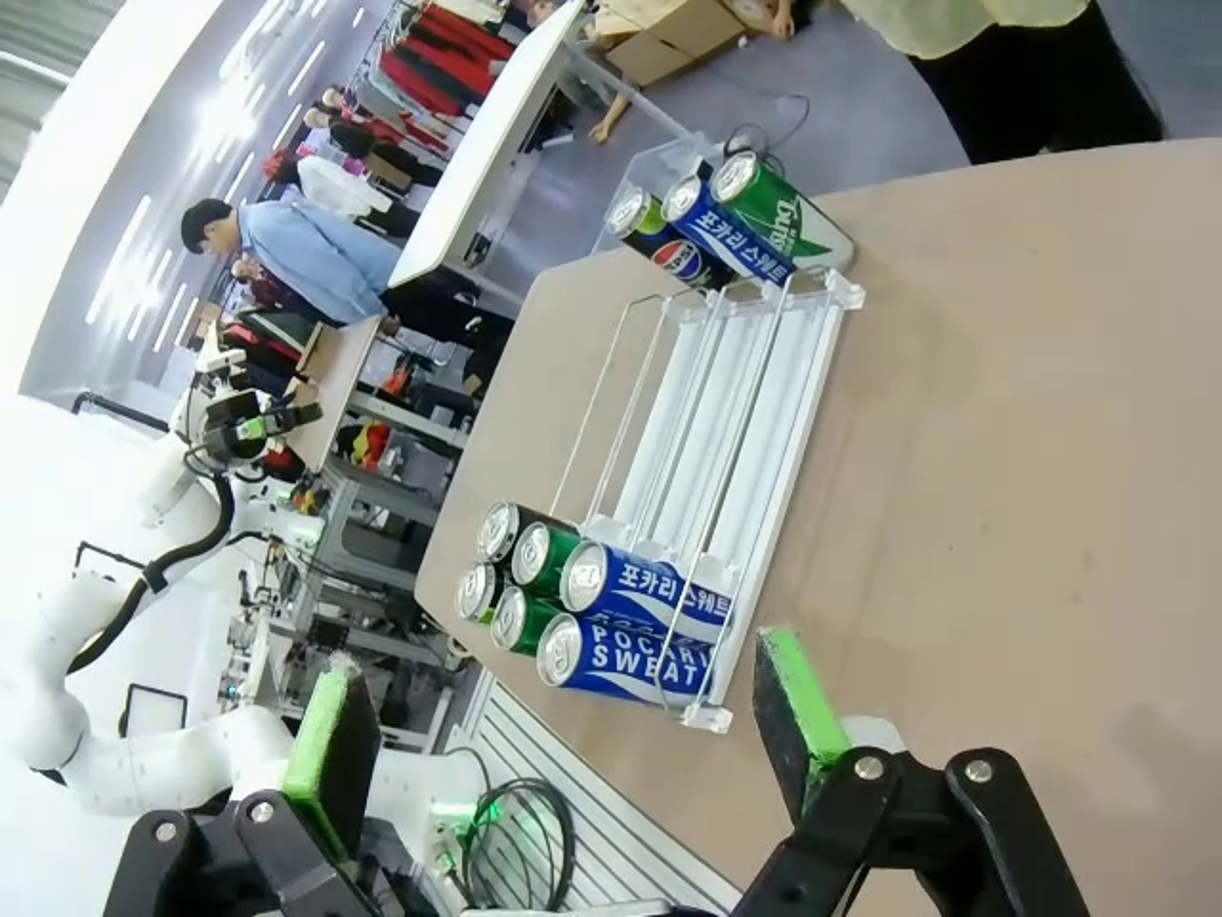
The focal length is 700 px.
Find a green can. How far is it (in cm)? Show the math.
Position in the image: (545, 545)
Opposite edges: (530, 590), (554, 526)
Apparent span = √((554 − 530)² + (590 − 526)²) = 68 px
Physical span ≈ 5.4 cm
Distance from the camera = focal length × physical span / apparent span = 700 × 5.4 / 68 = 55.6 cm
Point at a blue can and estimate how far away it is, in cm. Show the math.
Position in the image: (617, 587)
Opposite edges: (634, 629), (654, 562)
Apparent span = √((654 − 634)² + (629 − 562)²) = 70 px
Physical span ≈ 5.0 cm
Distance from the camera = focal length × physical span / apparent span = 700 × 5.0 / 70 = 50.0 cm
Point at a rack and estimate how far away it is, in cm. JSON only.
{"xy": [715, 463], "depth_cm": 61.9}
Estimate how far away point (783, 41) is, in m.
2.550
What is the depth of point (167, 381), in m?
4.245
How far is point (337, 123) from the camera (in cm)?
387.1
